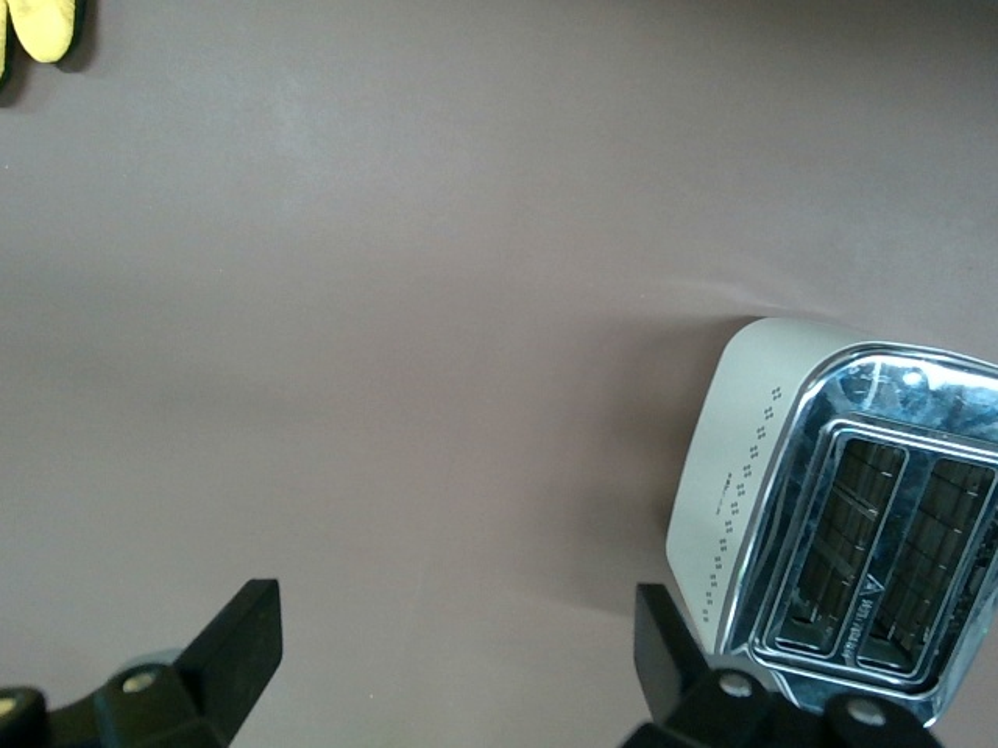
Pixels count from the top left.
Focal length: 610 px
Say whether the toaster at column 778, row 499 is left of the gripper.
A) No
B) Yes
A)
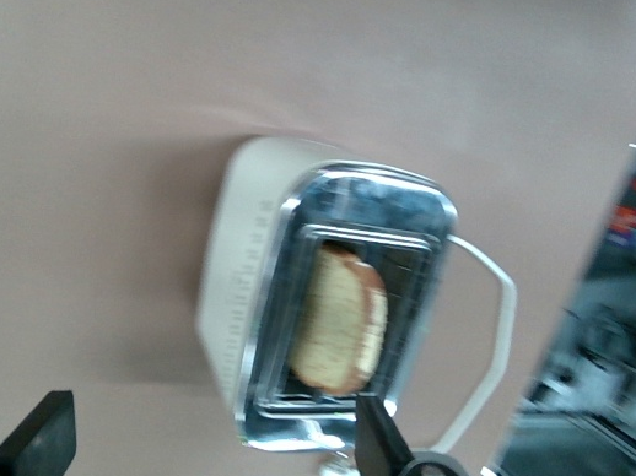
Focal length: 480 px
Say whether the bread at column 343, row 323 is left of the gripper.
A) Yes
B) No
B)
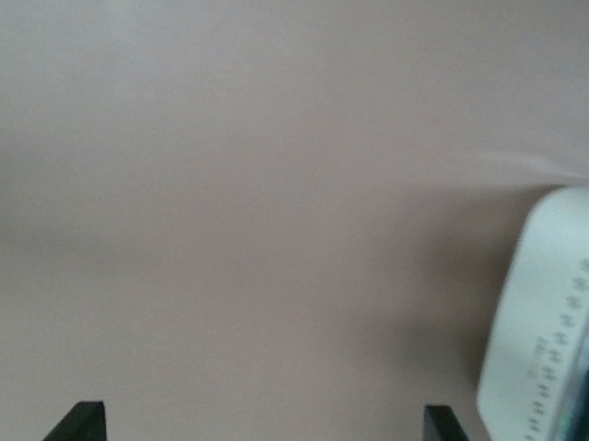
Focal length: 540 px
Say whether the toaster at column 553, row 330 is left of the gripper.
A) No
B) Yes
A)
